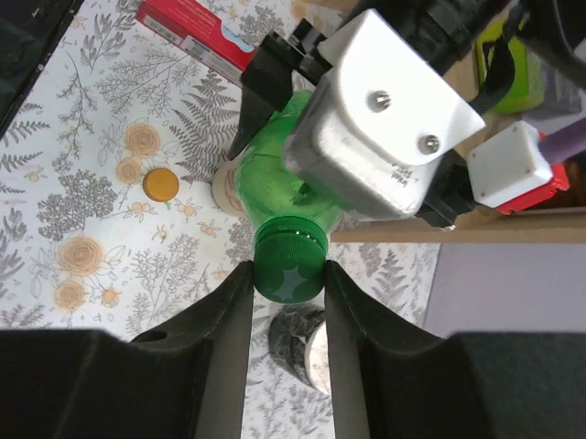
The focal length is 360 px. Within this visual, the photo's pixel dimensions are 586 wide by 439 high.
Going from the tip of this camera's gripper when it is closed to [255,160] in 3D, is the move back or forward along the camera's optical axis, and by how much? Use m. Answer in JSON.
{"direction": "forward", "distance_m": 0.031}

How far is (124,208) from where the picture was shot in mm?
407

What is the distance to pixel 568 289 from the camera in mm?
567

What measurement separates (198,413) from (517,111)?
0.51 meters

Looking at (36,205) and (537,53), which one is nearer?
(537,53)

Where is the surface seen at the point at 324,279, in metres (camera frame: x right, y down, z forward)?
(0.012, 0.022, 0.144)

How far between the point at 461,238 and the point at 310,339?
0.679 ft

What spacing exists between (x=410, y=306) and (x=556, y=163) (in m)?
0.64

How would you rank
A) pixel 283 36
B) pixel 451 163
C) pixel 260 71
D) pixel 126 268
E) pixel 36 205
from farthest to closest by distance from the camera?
1. pixel 283 36
2. pixel 126 268
3. pixel 36 205
4. pixel 260 71
5. pixel 451 163

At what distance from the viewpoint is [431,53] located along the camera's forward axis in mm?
156

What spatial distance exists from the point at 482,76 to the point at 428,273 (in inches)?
15.94

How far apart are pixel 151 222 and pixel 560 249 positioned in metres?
0.64

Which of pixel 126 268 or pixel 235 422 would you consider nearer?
pixel 235 422

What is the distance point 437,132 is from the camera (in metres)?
0.10

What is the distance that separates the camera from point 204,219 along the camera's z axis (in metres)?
0.46

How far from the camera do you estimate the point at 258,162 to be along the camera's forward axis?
0.18 metres

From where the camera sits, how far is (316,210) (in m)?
0.17

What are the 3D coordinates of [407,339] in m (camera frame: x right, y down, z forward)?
(0.023, 0.023, 0.071)

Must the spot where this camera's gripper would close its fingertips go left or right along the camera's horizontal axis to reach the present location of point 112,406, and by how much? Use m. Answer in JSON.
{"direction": "left", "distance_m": 0.019}

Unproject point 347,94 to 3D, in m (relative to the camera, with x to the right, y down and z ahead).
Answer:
(0.014, -0.033, 0.092)

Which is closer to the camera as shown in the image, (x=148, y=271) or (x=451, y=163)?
(x=451, y=163)

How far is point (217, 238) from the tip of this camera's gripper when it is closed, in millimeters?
334

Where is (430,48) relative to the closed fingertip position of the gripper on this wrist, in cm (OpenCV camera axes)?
(6.1, -9.5, 0.6)

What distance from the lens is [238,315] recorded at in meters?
0.10

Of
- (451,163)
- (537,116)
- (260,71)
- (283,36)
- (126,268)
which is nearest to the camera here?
(451,163)

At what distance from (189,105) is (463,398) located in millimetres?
473

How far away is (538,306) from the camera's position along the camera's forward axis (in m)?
0.59
